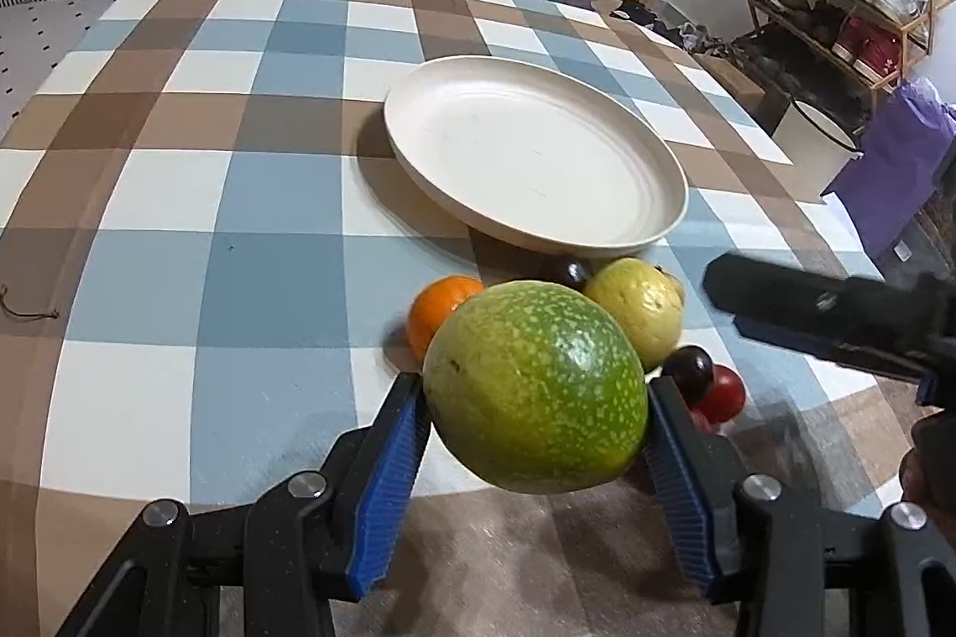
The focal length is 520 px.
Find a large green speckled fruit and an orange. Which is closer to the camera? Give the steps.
Large green speckled fruit: pixel (532, 379), depth: about 10.9 cm
Orange: pixel (439, 300), depth: about 24.7 cm
Comparison: 10.9 < 24.7
Closer: large green speckled fruit
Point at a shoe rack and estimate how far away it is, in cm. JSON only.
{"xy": [915, 34], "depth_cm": 152.4}
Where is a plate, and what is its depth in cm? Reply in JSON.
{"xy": [537, 159], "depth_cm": 43.0}
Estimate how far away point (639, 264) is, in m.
0.29
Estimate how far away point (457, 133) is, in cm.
42.0
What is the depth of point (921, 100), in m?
1.42
